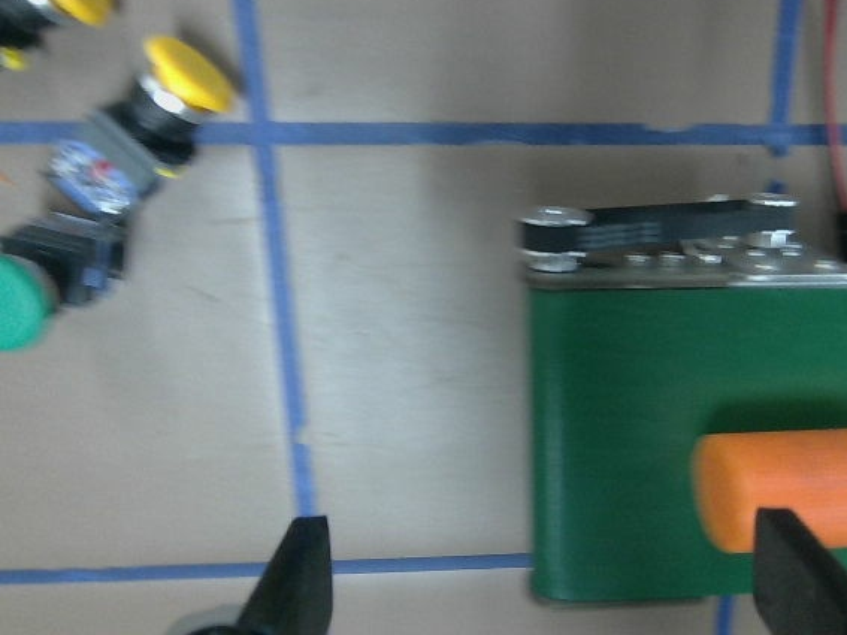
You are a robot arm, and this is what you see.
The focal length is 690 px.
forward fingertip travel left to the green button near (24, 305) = 4.7 inches
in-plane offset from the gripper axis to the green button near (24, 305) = 7.7 inches to the left, then 1.3 inches up
